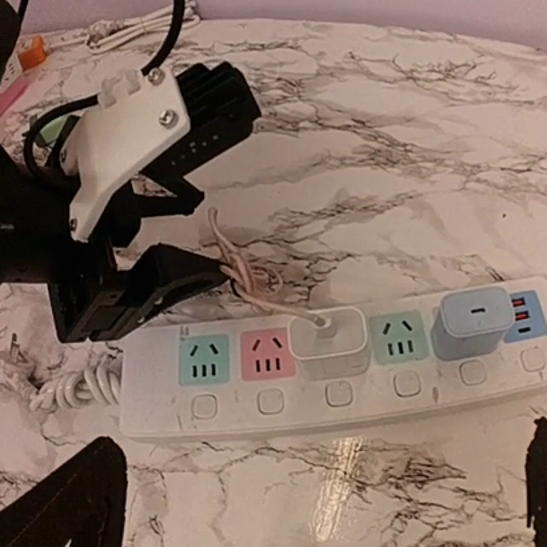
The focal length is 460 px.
**Question:** The power strip located at (210, 380) closer than 90 mm to the fingertips? (yes/no)
**Answer:** no

**Question:** From the tips of the fingers, how far forward along the approach axis is the plug located at (474, 318) (millimeters)?
**Answer:** 135

**Question:** Is it a move to the right to line the TCP up with the plug located at (474, 318)? (yes/no)
**Answer:** yes

